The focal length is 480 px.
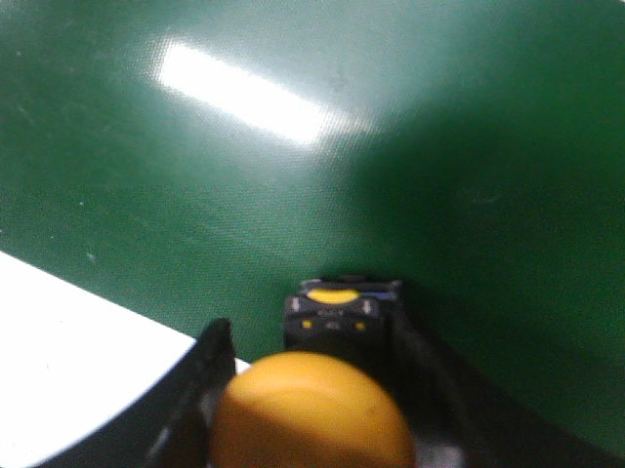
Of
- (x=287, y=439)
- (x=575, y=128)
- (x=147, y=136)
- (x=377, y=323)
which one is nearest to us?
(x=287, y=439)

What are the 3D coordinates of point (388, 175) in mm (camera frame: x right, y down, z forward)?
(25, -15, 150)

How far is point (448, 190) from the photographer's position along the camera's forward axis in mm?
148

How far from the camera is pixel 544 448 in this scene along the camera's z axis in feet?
0.205

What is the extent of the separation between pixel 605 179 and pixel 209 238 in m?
0.124

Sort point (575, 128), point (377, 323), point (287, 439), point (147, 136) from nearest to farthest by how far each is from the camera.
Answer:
point (287, 439) < point (377, 323) < point (575, 128) < point (147, 136)

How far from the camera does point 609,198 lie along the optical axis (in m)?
0.141

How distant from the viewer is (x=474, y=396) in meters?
0.077

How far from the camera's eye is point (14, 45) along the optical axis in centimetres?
16.7

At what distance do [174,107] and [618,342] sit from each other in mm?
157

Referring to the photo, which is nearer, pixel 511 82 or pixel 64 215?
pixel 511 82

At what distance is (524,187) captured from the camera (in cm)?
14.4

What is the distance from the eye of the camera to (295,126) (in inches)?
6.03

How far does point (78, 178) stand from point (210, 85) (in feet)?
0.192

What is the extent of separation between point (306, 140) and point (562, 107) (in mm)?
75

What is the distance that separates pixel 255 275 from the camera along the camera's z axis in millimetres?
163

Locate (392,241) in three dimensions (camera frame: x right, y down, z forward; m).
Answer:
(0.026, 0.006, 0.153)

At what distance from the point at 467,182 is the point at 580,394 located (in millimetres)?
75

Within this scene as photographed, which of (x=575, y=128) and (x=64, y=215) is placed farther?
(x=64, y=215)

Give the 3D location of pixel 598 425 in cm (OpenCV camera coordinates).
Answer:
(9.0, 6.4, 15.2)

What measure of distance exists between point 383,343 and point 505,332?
0.200ft

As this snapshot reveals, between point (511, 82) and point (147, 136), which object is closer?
point (511, 82)

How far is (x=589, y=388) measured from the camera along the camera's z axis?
0.494ft
